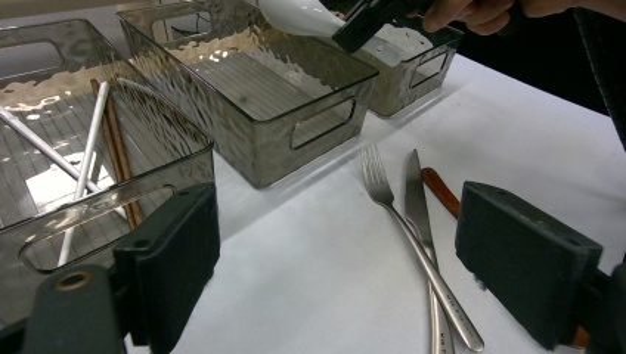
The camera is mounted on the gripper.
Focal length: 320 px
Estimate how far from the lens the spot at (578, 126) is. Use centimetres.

It's about 44.0 centimetres away.

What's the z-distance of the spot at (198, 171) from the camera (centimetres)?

Close to 21.9 centimetres.

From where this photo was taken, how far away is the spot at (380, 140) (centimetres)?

It's 36.5 centimetres away.

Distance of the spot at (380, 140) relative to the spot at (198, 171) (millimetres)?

Looks like 216 millimetres.

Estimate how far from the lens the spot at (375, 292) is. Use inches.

Maybe 9.3 inches.

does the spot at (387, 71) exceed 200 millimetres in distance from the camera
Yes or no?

Yes

